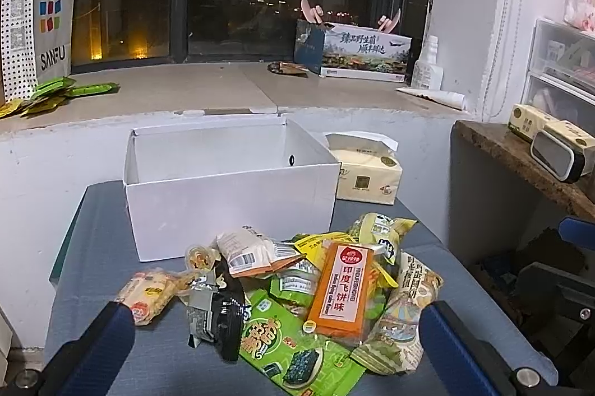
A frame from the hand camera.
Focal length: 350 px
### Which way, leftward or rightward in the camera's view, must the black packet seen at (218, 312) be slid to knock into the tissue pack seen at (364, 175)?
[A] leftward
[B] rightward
B

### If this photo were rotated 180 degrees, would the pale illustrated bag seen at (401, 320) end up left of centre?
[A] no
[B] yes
B

